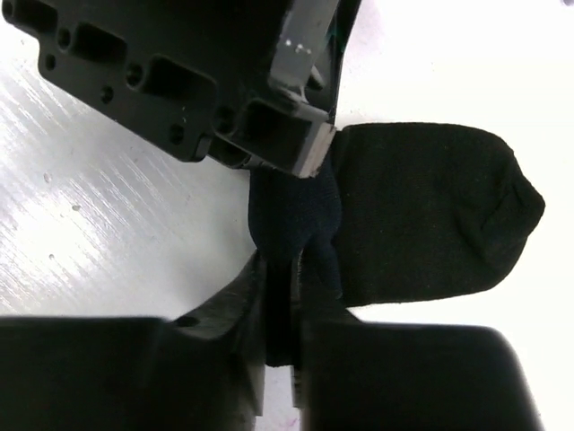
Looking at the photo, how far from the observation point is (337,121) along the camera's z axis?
167mm

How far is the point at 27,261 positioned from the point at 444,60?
21.2 cm

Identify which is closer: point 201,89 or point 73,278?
point 201,89

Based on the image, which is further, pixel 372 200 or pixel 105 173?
pixel 372 200

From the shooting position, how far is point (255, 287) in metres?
0.099

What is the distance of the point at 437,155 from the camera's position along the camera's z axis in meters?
0.179

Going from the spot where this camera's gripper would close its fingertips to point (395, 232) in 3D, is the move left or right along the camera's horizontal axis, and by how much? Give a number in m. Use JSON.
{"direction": "right", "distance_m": 0.055}

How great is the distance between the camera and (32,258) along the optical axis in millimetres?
129

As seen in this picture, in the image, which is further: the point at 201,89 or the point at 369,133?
the point at 369,133

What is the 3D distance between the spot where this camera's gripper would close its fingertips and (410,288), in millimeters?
71

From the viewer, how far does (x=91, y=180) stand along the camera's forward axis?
13.5 cm

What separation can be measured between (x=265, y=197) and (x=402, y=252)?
7.9 cm

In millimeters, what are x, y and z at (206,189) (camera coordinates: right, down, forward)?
(-37, -10, 149)

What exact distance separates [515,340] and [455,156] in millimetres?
114

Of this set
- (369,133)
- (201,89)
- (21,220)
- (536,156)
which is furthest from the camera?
(536,156)

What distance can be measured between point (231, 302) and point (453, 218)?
0.137 m

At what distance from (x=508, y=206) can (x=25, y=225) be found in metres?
0.220

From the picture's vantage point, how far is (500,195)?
7.28 inches

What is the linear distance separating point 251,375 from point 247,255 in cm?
8.4

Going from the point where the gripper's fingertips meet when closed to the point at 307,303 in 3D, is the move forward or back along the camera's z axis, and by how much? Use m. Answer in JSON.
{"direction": "back", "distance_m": 0.062}

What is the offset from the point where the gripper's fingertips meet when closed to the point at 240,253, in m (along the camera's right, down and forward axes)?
(-0.018, -0.001, 0.004)

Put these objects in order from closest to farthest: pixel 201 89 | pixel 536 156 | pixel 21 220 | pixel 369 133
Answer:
pixel 201 89, pixel 21 220, pixel 369 133, pixel 536 156

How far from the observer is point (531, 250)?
0.205m

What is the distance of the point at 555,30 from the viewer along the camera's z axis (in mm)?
210

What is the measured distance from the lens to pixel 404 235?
0.174 m

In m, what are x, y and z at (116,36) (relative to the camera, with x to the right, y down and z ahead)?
(-0.033, -0.033, 0.065)

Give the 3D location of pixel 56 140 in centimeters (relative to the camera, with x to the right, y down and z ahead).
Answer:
(-9.0, -2.8, 13.2)
